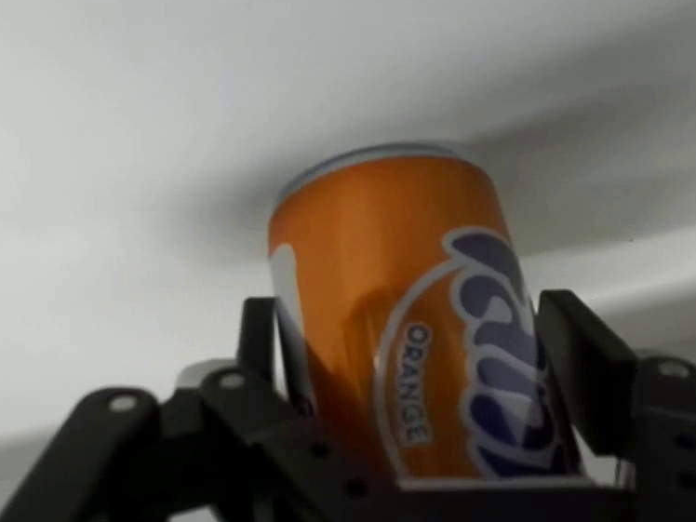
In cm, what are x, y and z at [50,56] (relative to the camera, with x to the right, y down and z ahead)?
(-4.9, -3.4, 10.7)

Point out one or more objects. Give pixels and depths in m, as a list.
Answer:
- orange cylindrical drink can (413, 305): 0.135 m

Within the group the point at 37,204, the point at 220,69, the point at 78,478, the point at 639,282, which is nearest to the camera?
the point at 78,478

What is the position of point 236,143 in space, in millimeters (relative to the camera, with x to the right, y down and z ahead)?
(-23, -24, 137)

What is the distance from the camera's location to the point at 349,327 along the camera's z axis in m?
0.14

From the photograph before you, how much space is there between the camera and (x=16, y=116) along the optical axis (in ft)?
0.39

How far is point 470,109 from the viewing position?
0.14m

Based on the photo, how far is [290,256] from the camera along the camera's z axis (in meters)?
0.15

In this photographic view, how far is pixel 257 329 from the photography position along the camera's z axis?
14.6 cm

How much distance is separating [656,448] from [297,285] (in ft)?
0.26

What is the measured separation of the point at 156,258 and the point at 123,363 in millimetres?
83

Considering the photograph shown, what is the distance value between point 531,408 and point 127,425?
75 millimetres

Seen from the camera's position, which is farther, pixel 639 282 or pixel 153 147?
pixel 639 282

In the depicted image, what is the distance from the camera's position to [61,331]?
208 millimetres

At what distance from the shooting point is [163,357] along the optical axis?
9.50 inches

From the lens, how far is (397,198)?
0.14 meters

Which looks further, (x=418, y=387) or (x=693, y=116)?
(x=693, y=116)

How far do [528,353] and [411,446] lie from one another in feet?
0.10
